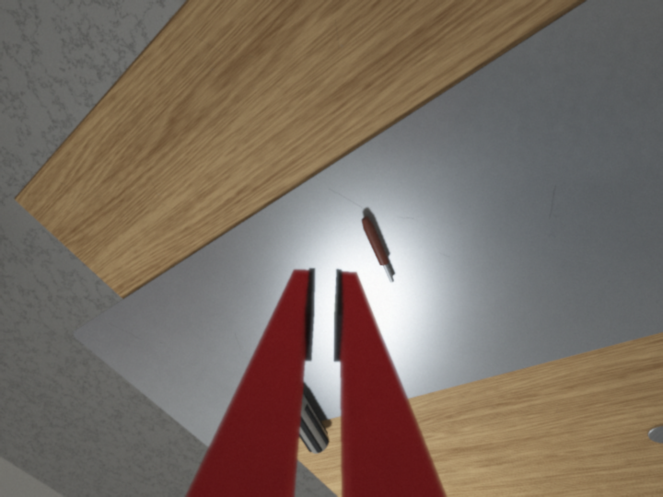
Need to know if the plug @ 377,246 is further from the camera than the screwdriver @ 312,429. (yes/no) No
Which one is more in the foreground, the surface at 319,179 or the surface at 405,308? It's the surface at 319,179.
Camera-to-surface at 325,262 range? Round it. Maybe 0.27 metres.
